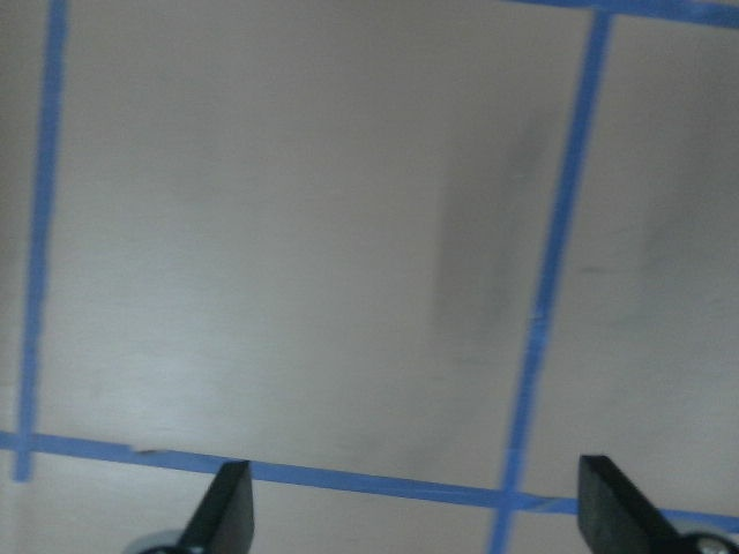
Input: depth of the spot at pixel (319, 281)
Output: Approximately 25.5 cm.
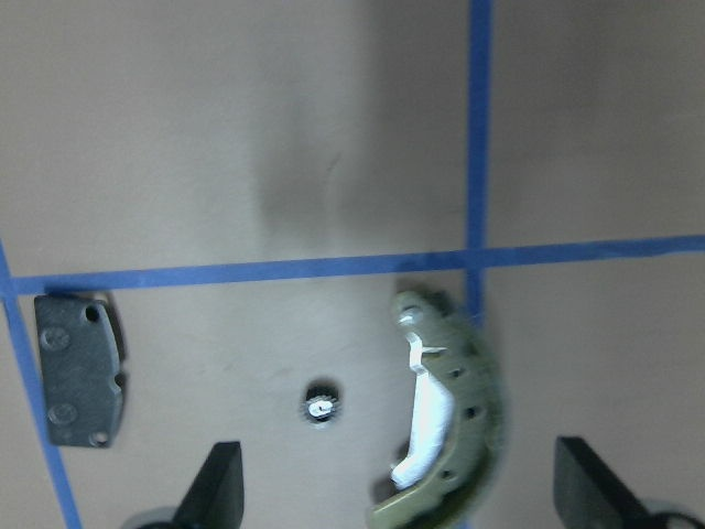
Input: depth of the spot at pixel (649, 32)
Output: Approximately 24.5 cm.
